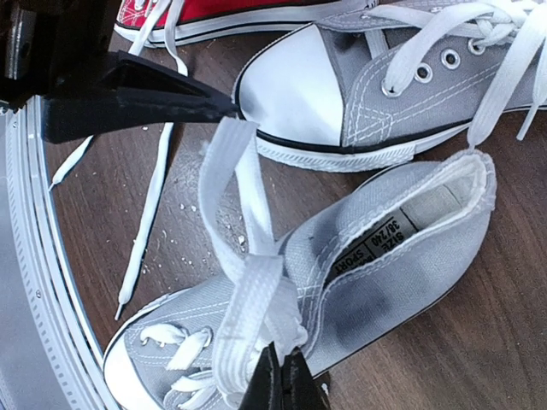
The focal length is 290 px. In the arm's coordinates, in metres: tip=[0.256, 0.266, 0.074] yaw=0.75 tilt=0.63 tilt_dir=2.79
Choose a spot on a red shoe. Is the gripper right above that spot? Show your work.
Red shoe: pixel (206, 19)
Spot straight below the gripper: (318, 316)
Offset right in the picture ≈ -0.059 m
Offset up in the picture ≈ 0.189 m
Picture right, in the arm's axes = (cos(yaw), sin(yaw)) = (cos(0.75), sin(0.75)) = (0.732, 0.682)
Picture up, in the arm's axes = (-sin(yaw), cos(yaw)) = (-0.682, 0.732)
Move = offset right × picture right + offset up × picture up = -0.059 × (0.732, 0.682) + 0.189 × (-0.682, 0.732) = (-0.172, 0.098) m
Target = tip + move = (0.256, 0.266) + (-0.172, 0.098) = (0.084, 0.364) m
Distance to move = √((-0.172)² + 0.098²) = 0.198 m
Lined up (within 0.02 m)? 0.198 ≥ 0.02, so no
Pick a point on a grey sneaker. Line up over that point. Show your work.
Grey sneaker: pixel (365, 89)
Spot straight below the gripper: (318, 316)
Offset right in the picture ≈ 0.034 m
Offset up in the picture ≈ 0.102 m
Picture right, in the arm's axes = (cos(yaw), sin(yaw)) = (cos(0.75), sin(0.75)) = (0.732, 0.682)
Picture up, in the arm's axes = (-sin(yaw), cos(yaw)) = (-0.682, 0.732)
Move = offset right × picture right + offset up × picture up = 0.034 × (0.732, 0.682) + 0.102 × (-0.682, 0.732) = (-0.045, 0.098) m
Target = tip + move = (0.256, 0.266) + (-0.045, 0.098) = (0.211, 0.364) m
Distance to move = √((-0.045)² + 0.098²) = 0.108 m
Lined up already (within 0.02 m)? 0.108 ≥ 0.02, so no
